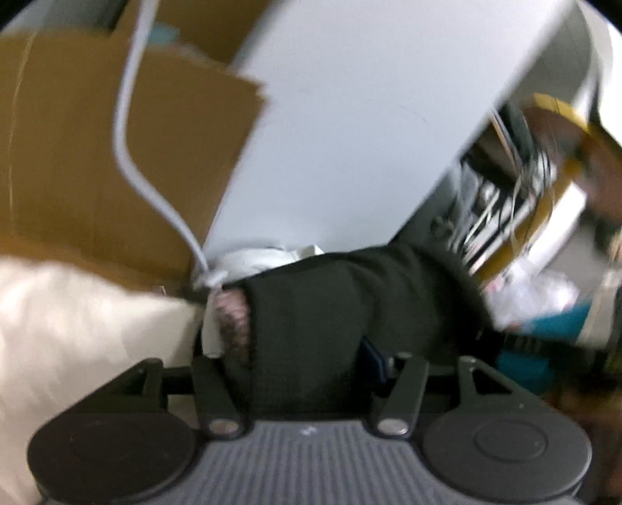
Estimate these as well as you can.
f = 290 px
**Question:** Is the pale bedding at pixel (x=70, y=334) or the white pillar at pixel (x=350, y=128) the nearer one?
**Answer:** pale bedding

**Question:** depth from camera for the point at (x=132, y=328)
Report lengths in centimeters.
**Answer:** 19

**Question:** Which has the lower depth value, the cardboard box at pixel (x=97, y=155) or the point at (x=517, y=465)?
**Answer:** point at (x=517, y=465)

